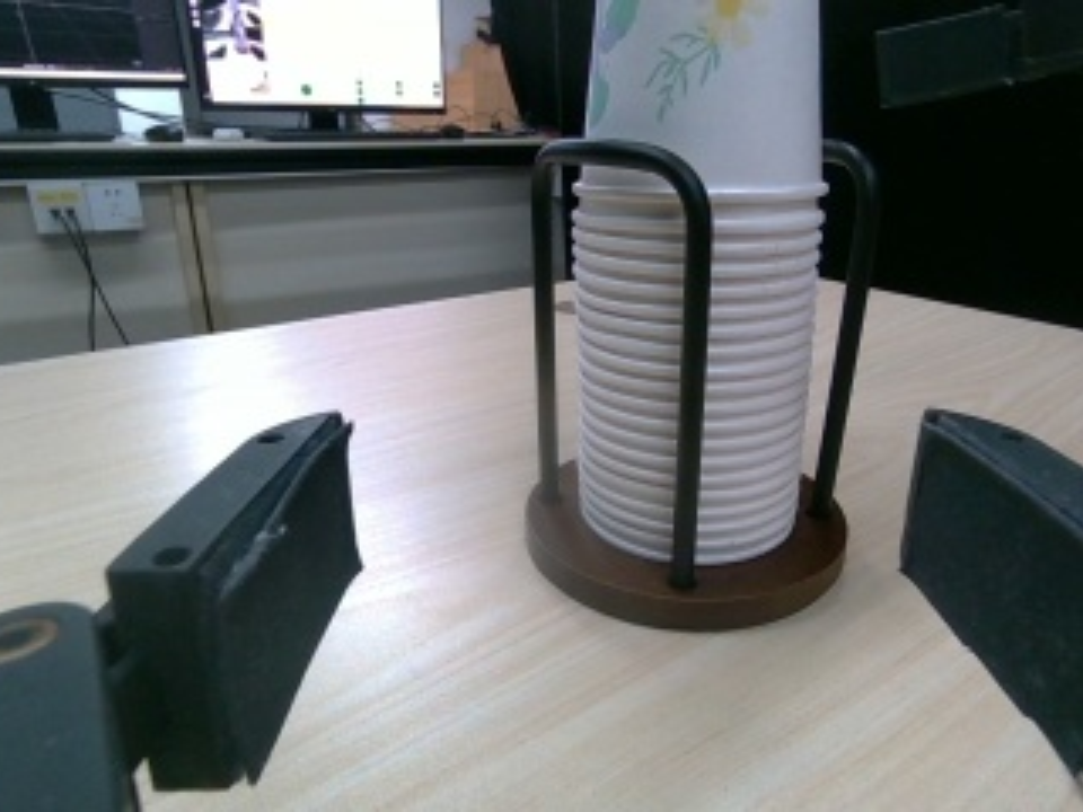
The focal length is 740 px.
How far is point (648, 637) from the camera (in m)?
0.207
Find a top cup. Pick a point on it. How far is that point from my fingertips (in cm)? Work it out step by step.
Where the fingertips would meet: at (621, 455), depth ≈ 11.4 cm
Top cup: at (705, 82), depth ≈ 17.7 cm
Forward = object depth - fingertip depth = 17.7 - 11.4 = 6.3 cm
Right of the fingertips ≈ 2.6 cm
Down from the fingertips ≈ -8.6 cm
Total distance = √(forward² + right² + down²) = √(6.3² + 2.6² + (-8.6)²) = 11.0 cm
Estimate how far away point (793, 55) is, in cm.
18.2
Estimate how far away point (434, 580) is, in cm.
23.0
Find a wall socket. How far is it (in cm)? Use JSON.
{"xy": [96, 201], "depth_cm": 128.0}
